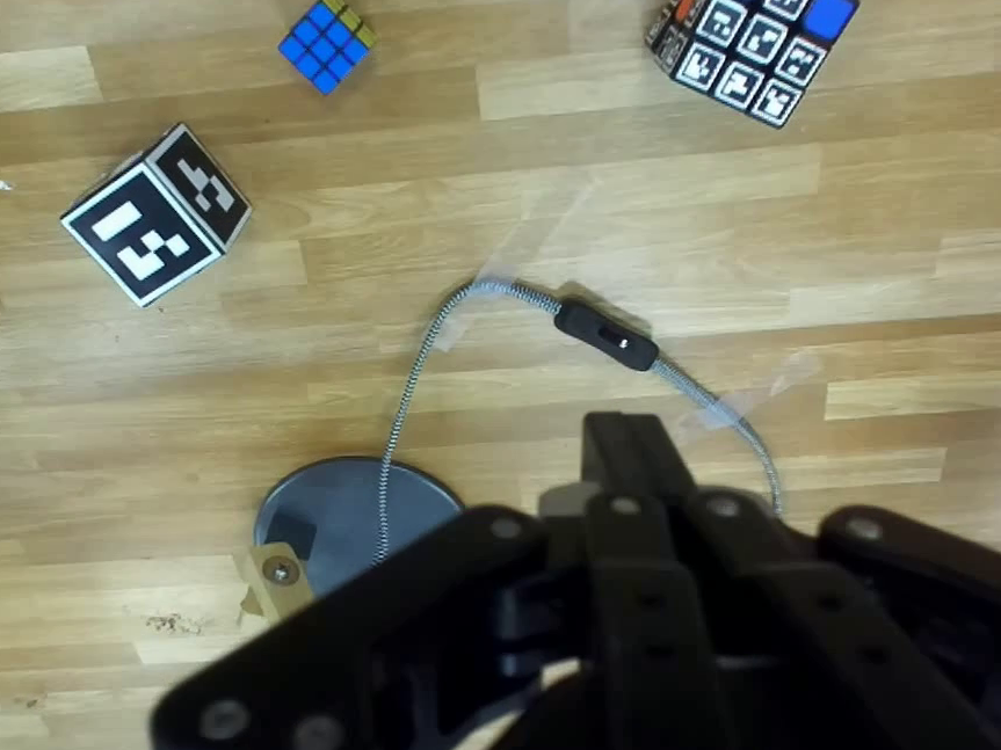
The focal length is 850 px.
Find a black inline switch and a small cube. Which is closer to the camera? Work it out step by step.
Black inline switch: at (606, 334), depth ~ 46.4 cm
Small cube: at (325, 42), depth ~ 36.5 cm
Depths: 36.5 < 46.4
Closer to the camera: small cube
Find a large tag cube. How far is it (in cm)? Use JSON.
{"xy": [157, 215], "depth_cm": 38.3}
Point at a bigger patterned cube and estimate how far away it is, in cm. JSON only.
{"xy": [754, 35], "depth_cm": 34.0}
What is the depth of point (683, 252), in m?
0.450
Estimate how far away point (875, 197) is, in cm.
43.2
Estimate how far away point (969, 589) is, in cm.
10.7
